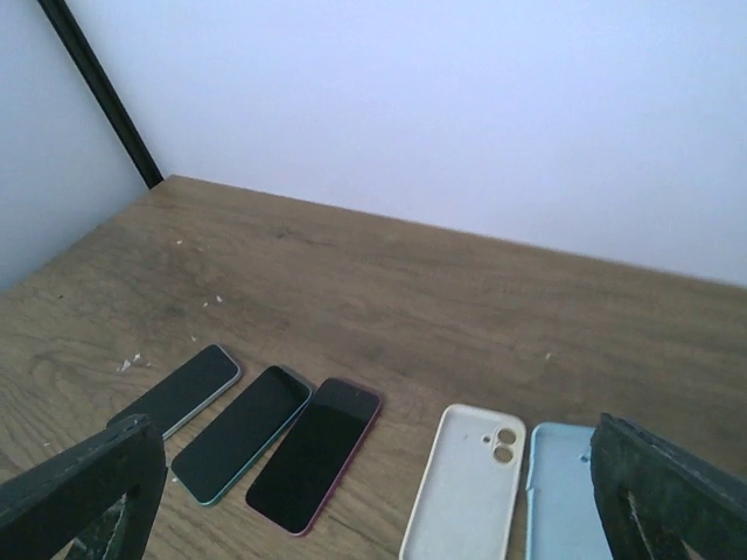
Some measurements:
> The white case seen at (462, 510) vs. the teal-edged phone seen at (235, 440) — which is nearer the gripper?
The answer is the white case.
> From the wrist camera view, how far is the magenta-edged phone seen at (299, 477) from the fingertips? Measure in m.
I'd put it at 0.357 m.
